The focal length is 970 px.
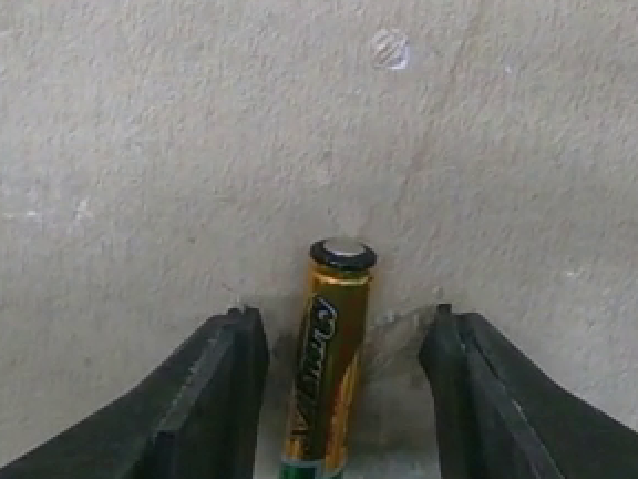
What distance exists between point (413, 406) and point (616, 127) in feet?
0.182

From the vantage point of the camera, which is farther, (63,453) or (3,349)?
(3,349)

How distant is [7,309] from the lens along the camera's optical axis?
0.159m

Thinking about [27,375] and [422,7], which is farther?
[27,375]

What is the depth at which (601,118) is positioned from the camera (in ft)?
0.464

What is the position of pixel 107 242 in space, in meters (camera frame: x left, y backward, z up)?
(0.033, -0.154, 0.000)

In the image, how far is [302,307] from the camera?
0.154m

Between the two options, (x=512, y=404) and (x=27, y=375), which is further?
(x=27, y=375)

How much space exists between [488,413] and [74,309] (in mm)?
76

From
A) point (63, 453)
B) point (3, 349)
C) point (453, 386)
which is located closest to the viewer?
point (63, 453)

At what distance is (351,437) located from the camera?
0.531 feet

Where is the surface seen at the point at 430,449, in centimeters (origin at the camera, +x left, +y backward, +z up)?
(-1.9, -16.1, -3.4)

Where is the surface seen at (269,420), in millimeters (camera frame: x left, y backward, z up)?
(8, -162, -29)

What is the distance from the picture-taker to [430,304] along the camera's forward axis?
6.03 inches

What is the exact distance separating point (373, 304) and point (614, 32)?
0.056 meters

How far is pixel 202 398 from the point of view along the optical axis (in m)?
0.107

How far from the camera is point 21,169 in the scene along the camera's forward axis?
0.495 ft

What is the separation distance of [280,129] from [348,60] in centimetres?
1.5

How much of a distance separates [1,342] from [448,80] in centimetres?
8.4

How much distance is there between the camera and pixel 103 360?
0.160 meters

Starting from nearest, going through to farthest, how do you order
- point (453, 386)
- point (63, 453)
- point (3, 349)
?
point (63, 453) → point (453, 386) → point (3, 349)

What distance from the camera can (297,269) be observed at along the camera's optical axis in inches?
6.01
